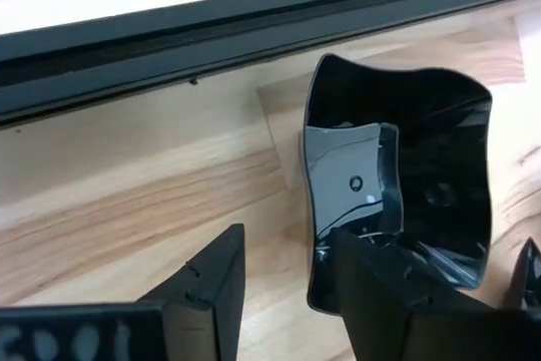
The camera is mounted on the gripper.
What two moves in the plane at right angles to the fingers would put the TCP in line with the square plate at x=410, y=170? Right by 56 mm and up by 11 mm
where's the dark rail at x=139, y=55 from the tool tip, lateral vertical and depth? Left by 49 mm, up by 58 mm and forward by 14 mm
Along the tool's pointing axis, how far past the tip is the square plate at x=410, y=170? Approximately 41 mm
